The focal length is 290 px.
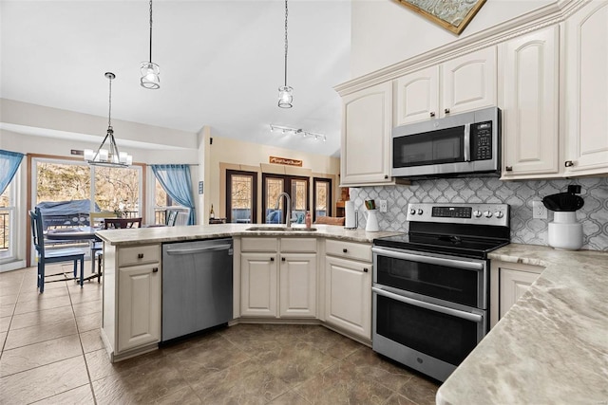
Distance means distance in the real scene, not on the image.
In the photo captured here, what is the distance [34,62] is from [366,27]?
417cm

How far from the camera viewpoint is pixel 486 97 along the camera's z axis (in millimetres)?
1987

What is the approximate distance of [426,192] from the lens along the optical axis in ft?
8.36

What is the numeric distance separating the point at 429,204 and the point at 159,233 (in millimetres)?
2306

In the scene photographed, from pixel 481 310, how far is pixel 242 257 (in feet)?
6.21

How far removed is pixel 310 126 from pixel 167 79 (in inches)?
127

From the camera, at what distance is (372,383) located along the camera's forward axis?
6.13ft

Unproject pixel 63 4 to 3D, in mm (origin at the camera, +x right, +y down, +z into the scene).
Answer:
(-2570, -2119, 3074)

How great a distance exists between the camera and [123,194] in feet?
19.8

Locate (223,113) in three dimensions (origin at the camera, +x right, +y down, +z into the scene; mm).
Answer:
(-1531, -1704, 5496)

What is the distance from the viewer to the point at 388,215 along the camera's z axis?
2811 mm

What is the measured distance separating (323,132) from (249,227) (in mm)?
4607

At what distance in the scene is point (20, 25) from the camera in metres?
3.21

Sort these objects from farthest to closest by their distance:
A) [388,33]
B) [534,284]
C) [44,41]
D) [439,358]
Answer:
[44,41]
[388,33]
[439,358]
[534,284]

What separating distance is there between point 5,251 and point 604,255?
7459mm

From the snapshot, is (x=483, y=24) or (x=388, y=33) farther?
(x=388, y=33)

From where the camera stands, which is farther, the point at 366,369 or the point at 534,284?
the point at 366,369

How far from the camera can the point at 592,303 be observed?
834 millimetres

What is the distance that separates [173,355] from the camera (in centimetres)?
220

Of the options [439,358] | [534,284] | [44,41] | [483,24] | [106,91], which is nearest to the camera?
[534,284]

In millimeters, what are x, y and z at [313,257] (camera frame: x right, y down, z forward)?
(83, 509, 2662)

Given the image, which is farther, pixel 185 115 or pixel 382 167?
pixel 185 115

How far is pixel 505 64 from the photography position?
6.28 feet
